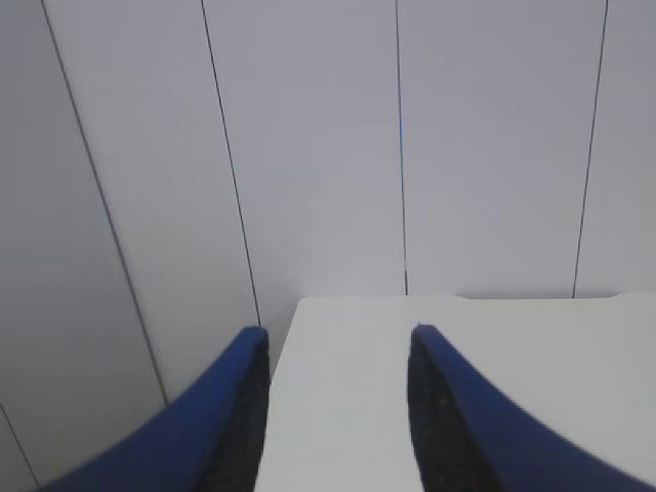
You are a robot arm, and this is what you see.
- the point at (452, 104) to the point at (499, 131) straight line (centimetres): 12.4
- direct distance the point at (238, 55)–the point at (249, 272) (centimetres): 54.6
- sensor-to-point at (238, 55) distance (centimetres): 110.2
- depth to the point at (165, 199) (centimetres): 127.3
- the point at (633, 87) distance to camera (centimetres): 106.3
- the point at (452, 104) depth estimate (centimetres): 110.5
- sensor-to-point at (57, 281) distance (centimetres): 115.6
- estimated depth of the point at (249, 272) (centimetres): 134.0
